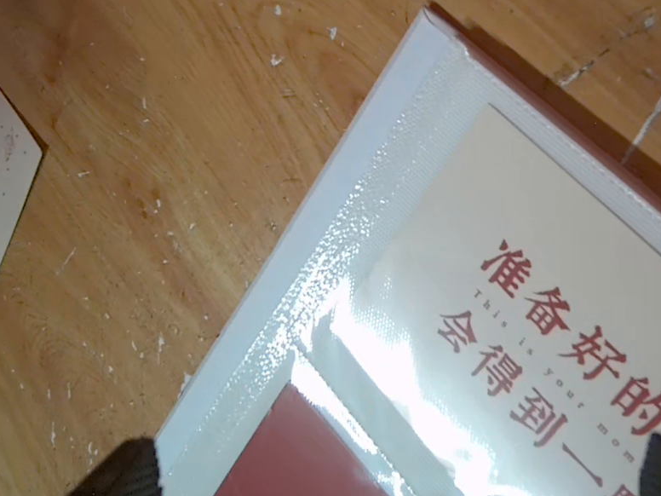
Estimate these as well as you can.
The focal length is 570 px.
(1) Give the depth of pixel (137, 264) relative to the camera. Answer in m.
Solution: Somewhere near 0.282 m.
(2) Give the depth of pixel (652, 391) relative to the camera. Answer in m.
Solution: Somewhere near 0.157 m.
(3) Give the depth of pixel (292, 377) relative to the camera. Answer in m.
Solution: Somewhere near 0.234 m.
